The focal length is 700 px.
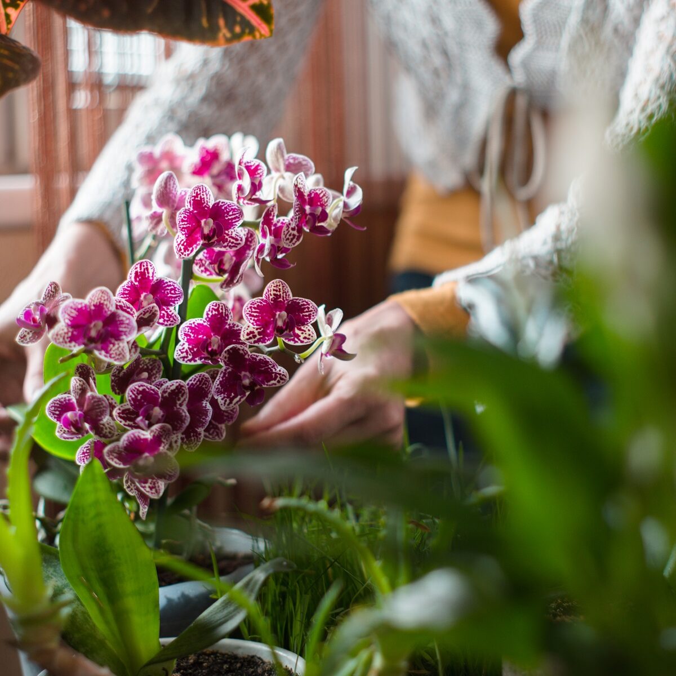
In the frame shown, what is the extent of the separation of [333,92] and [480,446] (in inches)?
49.5

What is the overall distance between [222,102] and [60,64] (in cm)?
44

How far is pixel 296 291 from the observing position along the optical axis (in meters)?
1.43

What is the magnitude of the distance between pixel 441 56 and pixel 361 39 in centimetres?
62

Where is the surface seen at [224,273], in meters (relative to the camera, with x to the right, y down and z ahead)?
(-0.06, -0.03, 0.37)

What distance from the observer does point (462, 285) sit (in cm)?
60

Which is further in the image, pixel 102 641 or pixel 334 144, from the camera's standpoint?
pixel 334 144

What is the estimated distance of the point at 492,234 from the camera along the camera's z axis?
3.00ft

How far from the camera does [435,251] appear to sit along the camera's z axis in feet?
3.63

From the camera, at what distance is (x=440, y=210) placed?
3.66 feet

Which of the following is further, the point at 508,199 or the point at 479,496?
the point at 508,199

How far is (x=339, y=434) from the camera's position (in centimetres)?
48

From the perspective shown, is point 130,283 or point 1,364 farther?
point 1,364

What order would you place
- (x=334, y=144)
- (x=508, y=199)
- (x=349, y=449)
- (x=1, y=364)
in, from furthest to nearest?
1. (x=334, y=144)
2. (x=508, y=199)
3. (x=1, y=364)
4. (x=349, y=449)

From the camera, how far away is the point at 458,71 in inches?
38.7

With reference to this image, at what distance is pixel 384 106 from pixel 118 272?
3.64 ft

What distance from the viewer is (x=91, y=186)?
0.68 meters

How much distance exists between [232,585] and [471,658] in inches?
4.9

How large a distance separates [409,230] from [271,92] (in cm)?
39

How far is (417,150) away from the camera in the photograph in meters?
1.12

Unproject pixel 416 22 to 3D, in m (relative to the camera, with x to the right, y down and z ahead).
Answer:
(0.11, -0.43, 0.96)

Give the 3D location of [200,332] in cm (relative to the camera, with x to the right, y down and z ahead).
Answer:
(-7, 0, 35)

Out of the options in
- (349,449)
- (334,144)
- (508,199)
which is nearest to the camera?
(349,449)
